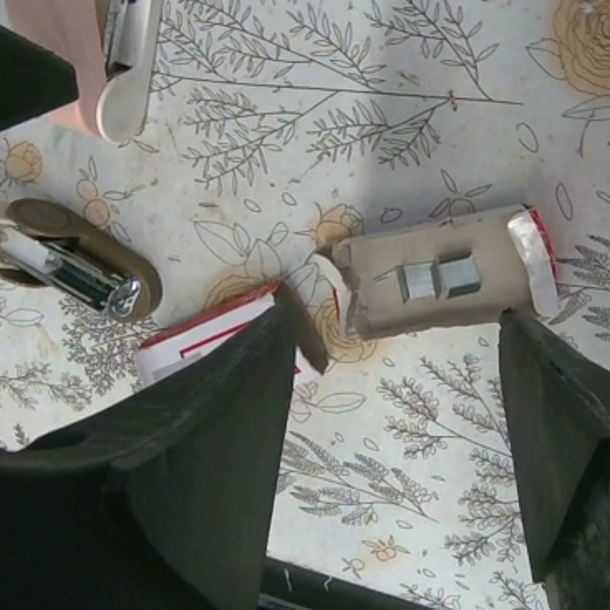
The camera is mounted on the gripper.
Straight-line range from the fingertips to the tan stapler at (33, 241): 17.4 cm.
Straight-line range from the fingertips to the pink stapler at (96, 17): 15.5 cm.
